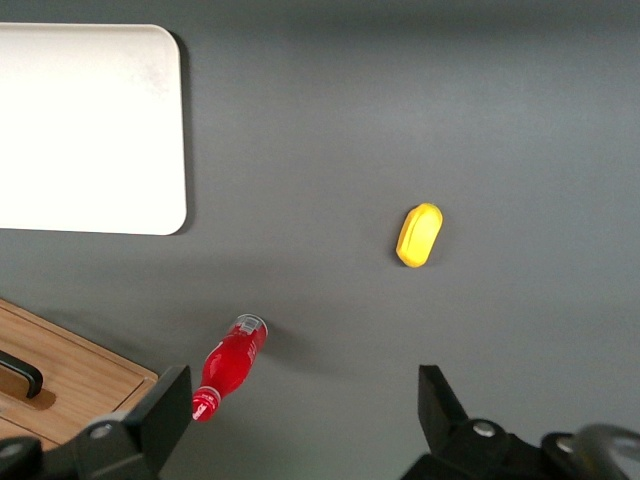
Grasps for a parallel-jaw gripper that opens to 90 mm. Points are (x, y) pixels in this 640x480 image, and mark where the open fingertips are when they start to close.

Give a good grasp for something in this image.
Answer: [[391, 226], [440, 241]]

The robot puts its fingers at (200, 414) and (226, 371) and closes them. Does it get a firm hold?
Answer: Yes

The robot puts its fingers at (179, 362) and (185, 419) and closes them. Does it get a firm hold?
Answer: No

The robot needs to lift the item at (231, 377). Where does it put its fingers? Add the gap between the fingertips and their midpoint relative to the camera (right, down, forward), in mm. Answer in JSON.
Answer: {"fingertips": [[193, 381], [236, 394]], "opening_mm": 49, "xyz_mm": [-118, 159, 413]}

